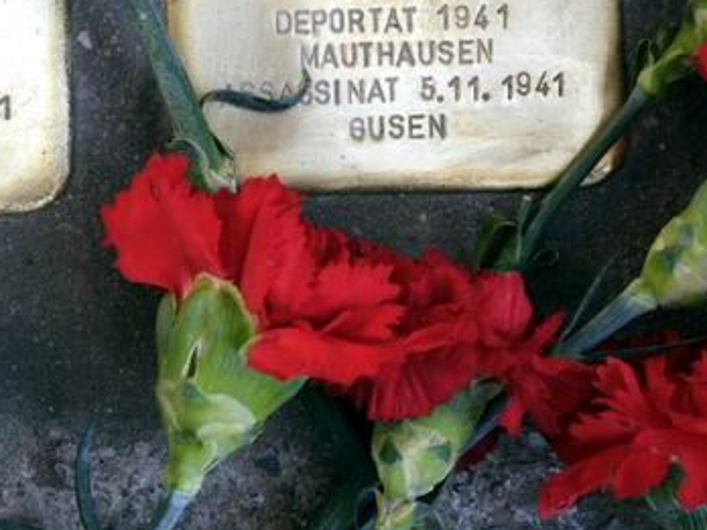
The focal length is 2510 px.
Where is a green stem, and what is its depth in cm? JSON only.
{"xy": [145, 19], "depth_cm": 52.4}
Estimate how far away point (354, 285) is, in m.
0.471
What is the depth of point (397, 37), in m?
0.558
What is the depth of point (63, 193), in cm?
56.4
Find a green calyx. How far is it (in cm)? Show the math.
Pixel: (210, 382)
Endpoints: (194, 494), (212, 277)
Size in pixels = √((212 - 194)² + (494 - 277)²) = 218 px
Real size ≈ 4.2 cm
Distance from the camera = focal length · real size / size in pixels = 2510 · 4.2 / 218 = 48.4 cm
